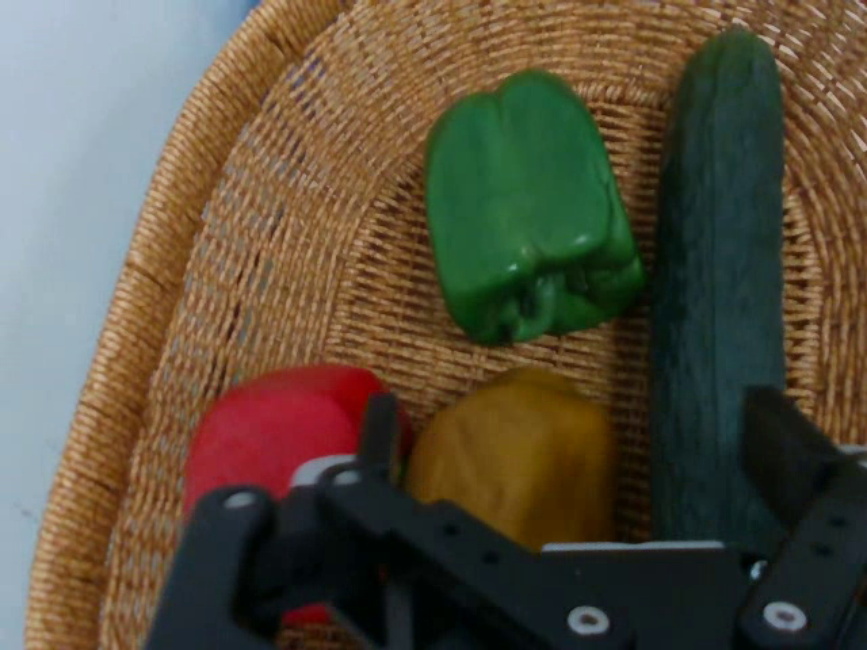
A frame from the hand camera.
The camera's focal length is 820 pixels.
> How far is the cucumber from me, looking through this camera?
24.5 centimetres
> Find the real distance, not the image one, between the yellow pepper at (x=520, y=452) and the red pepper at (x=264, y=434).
7.4 centimetres
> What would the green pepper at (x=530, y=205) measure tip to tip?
8.6 centimetres
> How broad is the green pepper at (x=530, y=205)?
5.9 centimetres
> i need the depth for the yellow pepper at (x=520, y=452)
23.1 centimetres
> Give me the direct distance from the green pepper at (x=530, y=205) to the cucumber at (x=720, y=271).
5.9 centimetres
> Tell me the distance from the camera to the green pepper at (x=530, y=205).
24.8 centimetres
